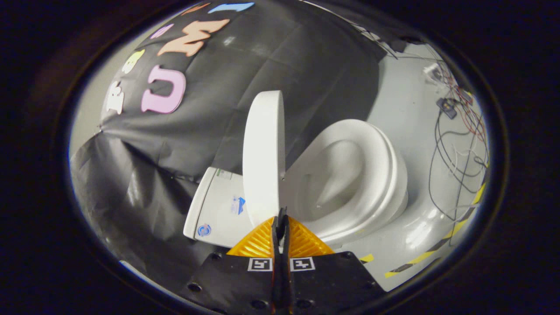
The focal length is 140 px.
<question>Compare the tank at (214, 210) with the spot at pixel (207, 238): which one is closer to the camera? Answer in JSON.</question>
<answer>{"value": "spot at pixel (207, 238)"}</answer>
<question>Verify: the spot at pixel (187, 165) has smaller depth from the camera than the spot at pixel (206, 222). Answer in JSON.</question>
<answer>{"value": false}</answer>
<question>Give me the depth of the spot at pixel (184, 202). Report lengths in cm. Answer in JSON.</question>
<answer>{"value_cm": 55.6}</answer>
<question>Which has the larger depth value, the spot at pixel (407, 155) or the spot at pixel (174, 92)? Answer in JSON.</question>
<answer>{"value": "spot at pixel (174, 92)"}</answer>
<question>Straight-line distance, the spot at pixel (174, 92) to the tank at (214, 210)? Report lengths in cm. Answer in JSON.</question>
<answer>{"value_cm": 60.3}</answer>
